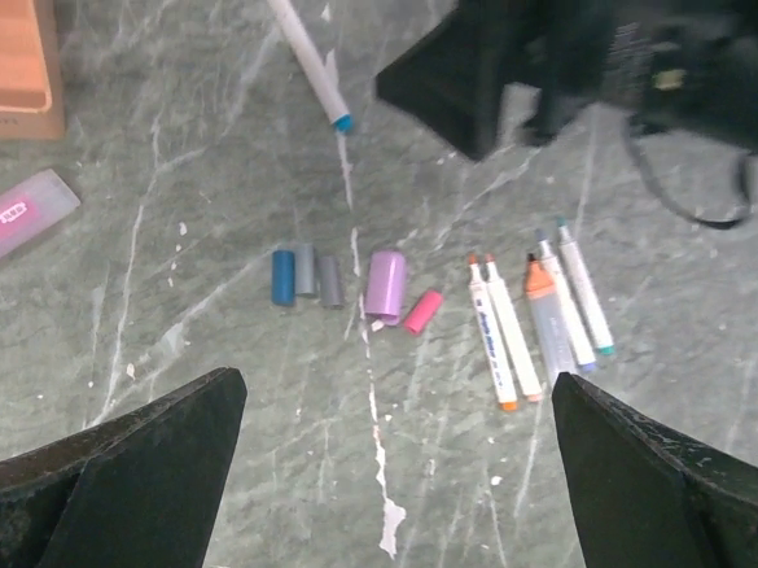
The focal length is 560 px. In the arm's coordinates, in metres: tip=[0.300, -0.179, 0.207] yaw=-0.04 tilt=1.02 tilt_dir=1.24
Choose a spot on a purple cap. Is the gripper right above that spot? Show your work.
Purple cap: pixel (386, 262)
Spot straight below the gripper: (266, 363)
Offset right in the picture ≈ 0.069 m
Offset up in the picture ≈ 0.063 m
Picture right, in the arm's axes = (cos(yaw), sin(yaw)) = (cos(-0.04), sin(-0.04)) = (0.999, -0.040)
Picture up, in the arm's axes = (-sin(yaw), cos(yaw)) = (0.040, 0.999)
Move = offset right * picture right + offset up * picture up = 0.069 * (0.999, -0.040) + 0.063 * (0.040, 0.999) = (0.071, 0.060) m
New position = tip + move = (0.300, -0.179) + (0.071, 0.060) = (0.371, -0.119) m
Distance to move = sqrt(0.071^2 + 0.060^2) = 0.093 m
Lined up (within 0.02 m)? 0.093 >= 0.02, so no
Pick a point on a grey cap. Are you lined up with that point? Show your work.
Grey cap: pixel (332, 301)
Spot straight below the gripper: (266, 363)
Offset right in the picture ≈ 0.037 m
Offset up in the picture ≈ 0.039 m
Picture right, in the arm's axes = (cos(yaw), sin(yaw)) = (cos(-0.04), sin(-0.04)) = (0.999, -0.040)
Picture up, in the arm's axes = (-sin(yaw), cos(yaw)) = (0.040, 0.999)
Move = offset right * picture right + offset up * picture up = 0.037 * (0.999, -0.040) + 0.039 * (0.040, 0.999) = (0.039, 0.037) m
New position = tip + move = (0.300, -0.179) + (0.039, 0.037) = (0.339, -0.142) m
Distance to move = sqrt(0.039^2 + 0.037^2) = 0.054 m
Lined up (within 0.02 m)? 0.054 >= 0.02, so no
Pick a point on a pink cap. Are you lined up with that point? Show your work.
Pink cap: pixel (428, 304)
Spot straight below the gripper: (266, 363)
Offset right in the picture ≈ 0.102 m
Offset up in the picture ≈ 0.039 m
Picture right, in the arm's axes = (cos(yaw), sin(yaw)) = (cos(-0.04), sin(-0.04)) = (0.999, -0.040)
Picture up, in the arm's axes = (-sin(yaw), cos(yaw)) = (0.040, 0.999)
Move = offset right * picture right + offset up * picture up = 0.102 * (0.999, -0.040) + 0.039 * (0.040, 0.999) = (0.103, 0.035) m
New position = tip + move = (0.300, -0.179) + (0.103, 0.035) = (0.403, -0.144) m
Distance to move = sqrt(0.103^2 + 0.035^2) = 0.109 m
Lined up (within 0.02 m)? 0.109 >= 0.02, so no
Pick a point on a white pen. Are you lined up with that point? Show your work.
White pen: pixel (496, 285)
Spot straight below the gripper: (266, 363)
Offset right in the picture ≈ 0.156 m
Offset up in the picture ≈ 0.055 m
Picture right, in the arm's axes = (cos(yaw), sin(yaw)) = (cos(-0.04), sin(-0.04)) = (0.999, -0.040)
Picture up, in the arm's axes = (-sin(yaw), cos(yaw)) = (0.040, 0.999)
Move = offset right * picture right + offset up * picture up = 0.156 * (0.999, -0.040) + 0.055 * (0.040, 0.999) = (0.158, 0.049) m
New position = tip + move = (0.300, -0.179) + (0.158, 0.049) = (0.458, -0.130) m
Distance to move = sqrt(0.158^2 + 0.049^2) = 0.165 m
Lined up (within 0.02 m)? 0.165 >= 0.02, so no
